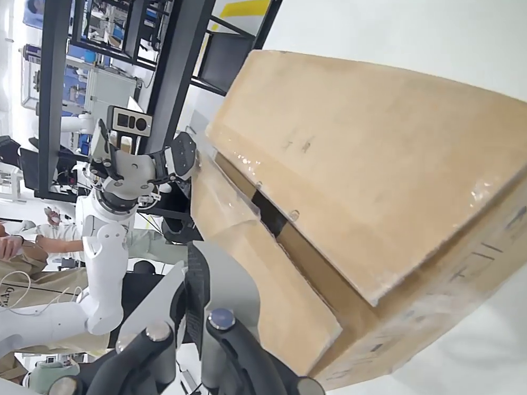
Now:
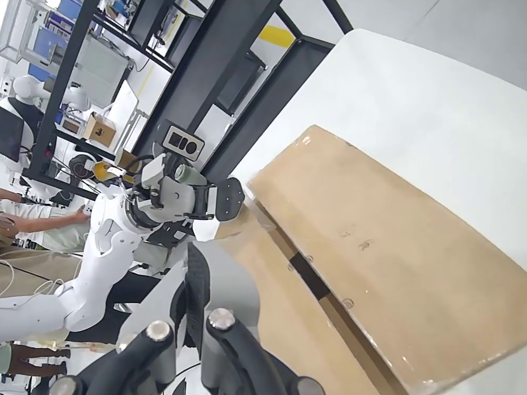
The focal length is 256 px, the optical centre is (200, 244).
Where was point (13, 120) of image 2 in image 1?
[34, 156]
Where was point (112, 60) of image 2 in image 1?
[121, 84]
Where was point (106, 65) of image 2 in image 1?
[116, 90]
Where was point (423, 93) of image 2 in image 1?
out of view
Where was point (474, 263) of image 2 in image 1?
[423, 108]
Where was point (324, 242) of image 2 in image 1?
[270, 161]
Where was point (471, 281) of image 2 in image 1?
[423, 131]
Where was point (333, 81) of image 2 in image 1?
[295, 14]
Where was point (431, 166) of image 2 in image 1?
[409, 56]
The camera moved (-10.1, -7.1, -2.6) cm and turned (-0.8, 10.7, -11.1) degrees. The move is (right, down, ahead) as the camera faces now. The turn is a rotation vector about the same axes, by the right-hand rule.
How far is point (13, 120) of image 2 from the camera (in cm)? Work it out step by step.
In image 1: (34, 156)
Lens distortion: too large to triangulate
Depth by eye ~ 130.1 cm
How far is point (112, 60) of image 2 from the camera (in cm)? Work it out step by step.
In image 1: (121, 84)
Lens distortion: too large to triangulate
Depth by eye ~ 363.3 cm
